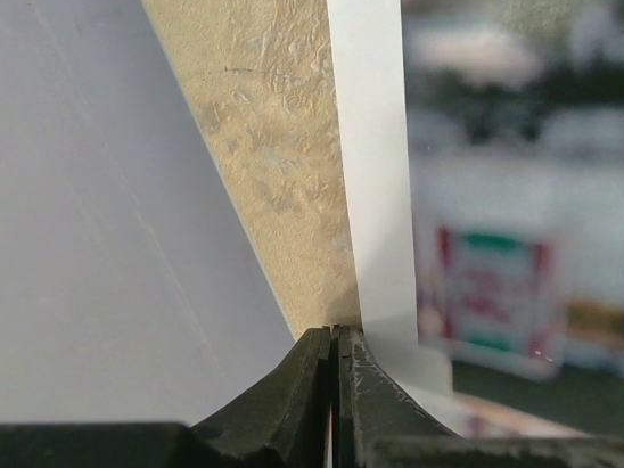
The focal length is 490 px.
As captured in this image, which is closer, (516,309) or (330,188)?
(516,309)

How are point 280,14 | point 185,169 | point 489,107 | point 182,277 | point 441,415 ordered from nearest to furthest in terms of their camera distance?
point 489,107 < point 280,14 < point 441,415 < point 185,169 < point 182,277

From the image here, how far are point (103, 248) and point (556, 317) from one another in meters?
0.136

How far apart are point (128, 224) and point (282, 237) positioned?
5.7 centimetres

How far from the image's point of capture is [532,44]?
83mm

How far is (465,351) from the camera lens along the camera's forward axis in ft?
0.400

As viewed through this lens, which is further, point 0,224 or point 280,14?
point 0,224

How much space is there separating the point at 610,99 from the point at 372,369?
0.223ft

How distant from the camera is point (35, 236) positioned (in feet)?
0.494

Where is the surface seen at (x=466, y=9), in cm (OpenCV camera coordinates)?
(2.8, -4.1, 8.7)

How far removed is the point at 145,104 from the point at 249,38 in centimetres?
5.3

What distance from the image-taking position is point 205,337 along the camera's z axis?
19.1 cm

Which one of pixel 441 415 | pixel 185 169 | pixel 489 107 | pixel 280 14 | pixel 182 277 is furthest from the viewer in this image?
pixel 182 277

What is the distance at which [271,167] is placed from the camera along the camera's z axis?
138 mm

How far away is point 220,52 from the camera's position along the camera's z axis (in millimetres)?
130

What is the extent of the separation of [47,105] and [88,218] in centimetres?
3.5

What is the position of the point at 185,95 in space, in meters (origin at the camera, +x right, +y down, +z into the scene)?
(-0.036, -0.039, 0.145)

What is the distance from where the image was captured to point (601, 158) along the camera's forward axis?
0.084 meters

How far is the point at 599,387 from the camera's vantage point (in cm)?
10.4

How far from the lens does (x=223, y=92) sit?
0.136 meters

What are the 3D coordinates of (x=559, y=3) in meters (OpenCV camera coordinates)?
(0.041, -0.038, 0.078)

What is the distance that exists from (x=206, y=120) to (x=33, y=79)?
5.4cm
